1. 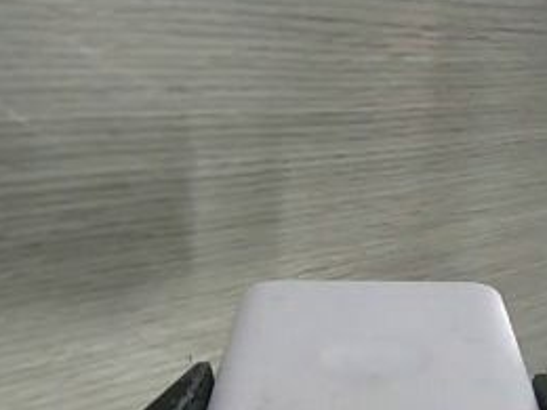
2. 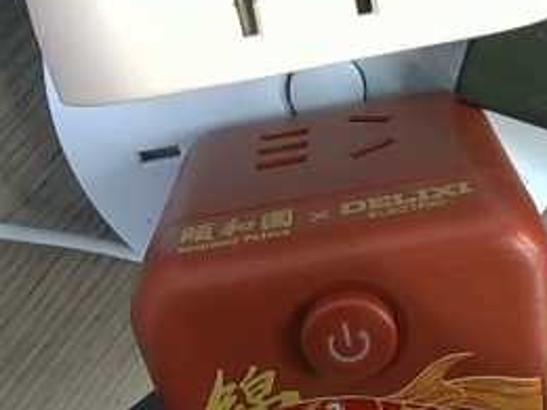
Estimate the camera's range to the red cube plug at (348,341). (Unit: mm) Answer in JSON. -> {"answer_mm": 104}
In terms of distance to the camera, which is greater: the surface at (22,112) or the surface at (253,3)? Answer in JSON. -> {"answer": "surface at (22,112)"}
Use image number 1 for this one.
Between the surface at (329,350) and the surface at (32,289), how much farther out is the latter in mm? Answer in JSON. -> {"answer_mm": 44}
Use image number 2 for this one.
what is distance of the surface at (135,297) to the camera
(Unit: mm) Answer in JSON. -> {"answer_mm": 110}
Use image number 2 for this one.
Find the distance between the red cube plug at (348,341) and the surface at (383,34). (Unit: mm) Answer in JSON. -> {"answer_mm": 42}
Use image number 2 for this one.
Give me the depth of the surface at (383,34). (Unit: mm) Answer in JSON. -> {"answer_mm": 114}
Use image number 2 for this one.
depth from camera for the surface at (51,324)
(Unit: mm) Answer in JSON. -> {"answer_mm": 182}
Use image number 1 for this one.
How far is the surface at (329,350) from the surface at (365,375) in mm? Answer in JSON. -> {"answer_mm": 10}
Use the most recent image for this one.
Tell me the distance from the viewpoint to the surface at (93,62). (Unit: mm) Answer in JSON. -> {"answer_mm": 114}
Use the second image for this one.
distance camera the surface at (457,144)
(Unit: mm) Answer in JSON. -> {"answer_mm": 122}
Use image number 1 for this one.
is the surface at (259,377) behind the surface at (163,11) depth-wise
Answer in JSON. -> {"answer": false}
